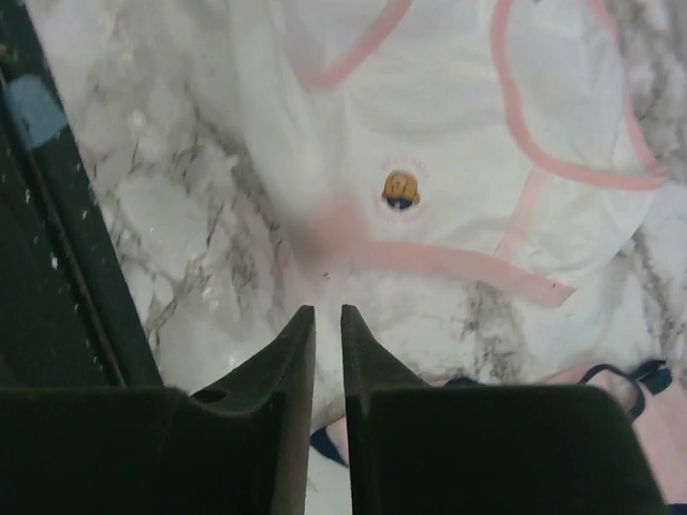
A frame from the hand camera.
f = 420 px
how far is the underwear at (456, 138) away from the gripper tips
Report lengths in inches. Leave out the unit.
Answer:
5.7
